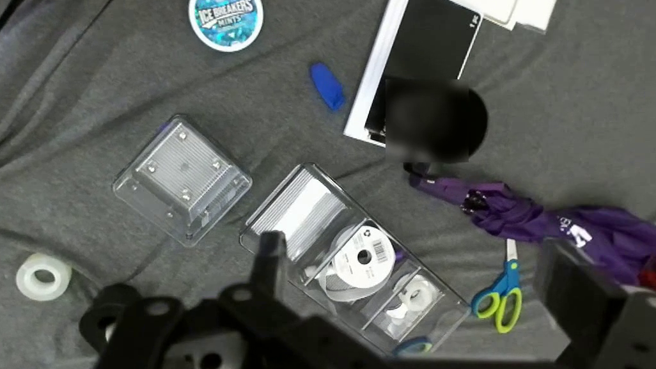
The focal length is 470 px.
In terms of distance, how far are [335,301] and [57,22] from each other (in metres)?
0.472

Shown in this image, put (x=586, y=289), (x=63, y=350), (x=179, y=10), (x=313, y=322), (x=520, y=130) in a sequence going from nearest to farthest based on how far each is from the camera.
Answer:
(x=313, y=322) < (x=586, y=289) < (x=179, y=10) < (x=63, y=350) < (x=520, y=130)

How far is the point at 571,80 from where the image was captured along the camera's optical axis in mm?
686

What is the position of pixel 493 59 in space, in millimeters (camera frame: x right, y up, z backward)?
(222, 169, -638)

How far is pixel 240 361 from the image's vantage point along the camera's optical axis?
0.114m

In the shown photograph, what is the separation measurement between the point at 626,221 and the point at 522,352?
0.281 meters

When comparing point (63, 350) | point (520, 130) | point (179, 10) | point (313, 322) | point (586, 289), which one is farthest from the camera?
point (520, 130)

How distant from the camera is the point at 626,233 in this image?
72.9 cm

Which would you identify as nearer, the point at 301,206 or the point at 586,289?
the point at 586,289

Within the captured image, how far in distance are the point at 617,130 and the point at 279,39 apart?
0.549m

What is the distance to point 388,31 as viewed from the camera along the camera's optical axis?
58.1 cm

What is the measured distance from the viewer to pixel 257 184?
1.944ft

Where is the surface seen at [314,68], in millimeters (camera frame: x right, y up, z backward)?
(-16, 139, -569)

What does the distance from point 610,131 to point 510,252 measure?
0.798 ft

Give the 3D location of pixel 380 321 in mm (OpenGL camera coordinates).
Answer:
(80, -208, -702)

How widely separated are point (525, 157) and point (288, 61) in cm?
38.3

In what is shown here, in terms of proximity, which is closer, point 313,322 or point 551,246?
point 313,322

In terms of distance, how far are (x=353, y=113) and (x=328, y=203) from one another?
122mm

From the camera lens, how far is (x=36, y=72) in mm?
485

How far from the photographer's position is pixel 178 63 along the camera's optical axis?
1.740 ft

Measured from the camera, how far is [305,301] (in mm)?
662

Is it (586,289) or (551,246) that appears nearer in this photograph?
(586,289)

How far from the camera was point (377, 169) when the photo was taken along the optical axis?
636mm
